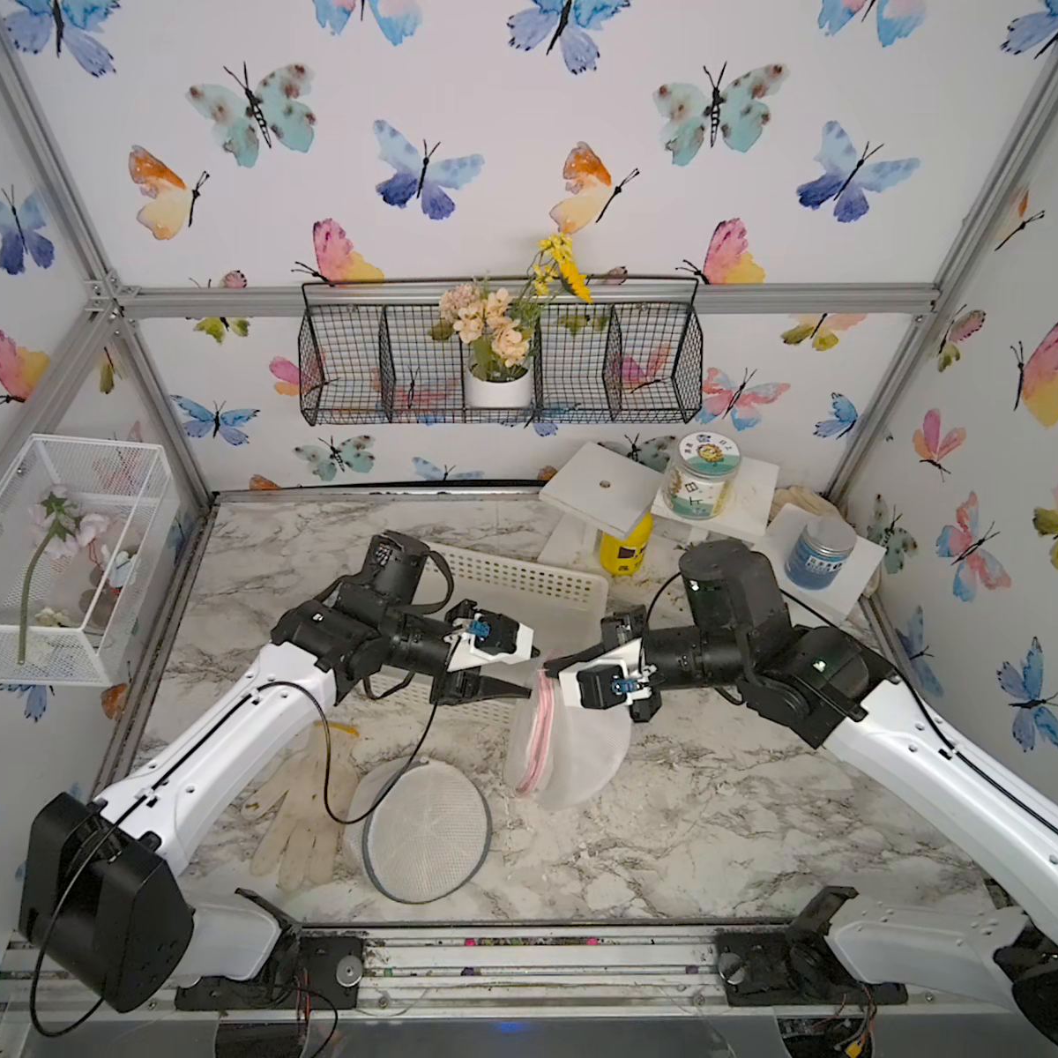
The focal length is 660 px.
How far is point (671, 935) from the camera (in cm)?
78.0
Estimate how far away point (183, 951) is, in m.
0.460
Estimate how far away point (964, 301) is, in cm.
93.5
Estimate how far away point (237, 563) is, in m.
1.148
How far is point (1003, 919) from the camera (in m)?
0.508
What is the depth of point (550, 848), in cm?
84.7
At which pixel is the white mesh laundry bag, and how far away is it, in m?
(428, 830), 0.808 m
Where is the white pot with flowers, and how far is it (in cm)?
(491, 327), 82.5 cm
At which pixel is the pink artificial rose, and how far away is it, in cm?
(60, 529), 76.0 cm
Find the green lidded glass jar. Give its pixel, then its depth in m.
(698, 486), 0.845 m
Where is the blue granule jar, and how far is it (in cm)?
(818, 553), 85.3 cm
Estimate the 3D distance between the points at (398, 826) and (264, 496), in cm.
72.5
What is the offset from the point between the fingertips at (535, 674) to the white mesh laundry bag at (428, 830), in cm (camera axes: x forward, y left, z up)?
10.4, 12.3, -20.8
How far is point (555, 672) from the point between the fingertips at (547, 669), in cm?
1.7
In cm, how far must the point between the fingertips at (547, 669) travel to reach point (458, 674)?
9.1
